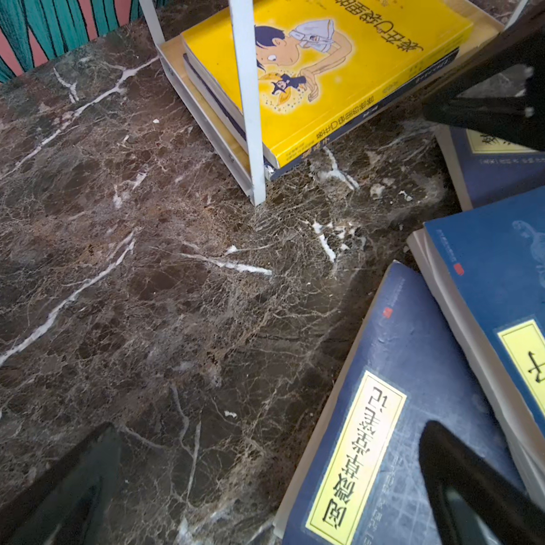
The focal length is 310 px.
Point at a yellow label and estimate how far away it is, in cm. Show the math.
Location: (358, 453)
Opposite edges: (334, 451), (379, 468)
Size in the image = √((379 - 334)² + (468 - 451)²) = 48 px
Physical size ≈ 3.0 cm
Distance from the camera = focal length · physical size / size in the image = 310 · 3.0 / 48 = 19.4 cm
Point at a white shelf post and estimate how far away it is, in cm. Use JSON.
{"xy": [249, 94], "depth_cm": 18.2}
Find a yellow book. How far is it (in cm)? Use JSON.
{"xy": [334, 71], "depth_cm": 25.3}
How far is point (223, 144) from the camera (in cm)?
28.9
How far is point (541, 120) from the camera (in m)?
0.164
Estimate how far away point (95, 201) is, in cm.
30.6
